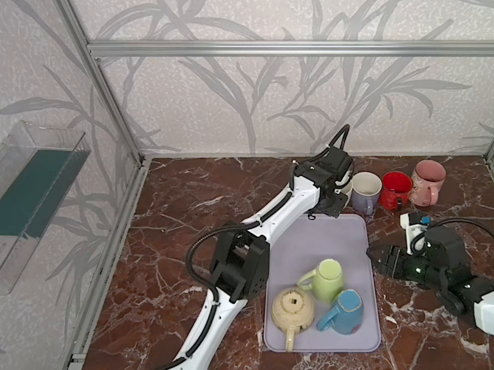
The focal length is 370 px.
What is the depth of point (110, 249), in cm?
107.0
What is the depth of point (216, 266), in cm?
66.8
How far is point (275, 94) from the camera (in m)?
1.105
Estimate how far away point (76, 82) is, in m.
0.962
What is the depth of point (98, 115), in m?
1.064
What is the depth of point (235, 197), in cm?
113.3
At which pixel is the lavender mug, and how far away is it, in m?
(365, 192), 1.103 m
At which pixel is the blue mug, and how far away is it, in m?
(347, 316), 0.802 m
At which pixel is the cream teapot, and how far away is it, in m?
(293, 311), 0.812 m
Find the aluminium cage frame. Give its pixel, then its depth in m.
(98, 51), 0.961 m
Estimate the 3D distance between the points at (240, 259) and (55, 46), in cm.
68.6
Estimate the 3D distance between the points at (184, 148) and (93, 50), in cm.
40.1
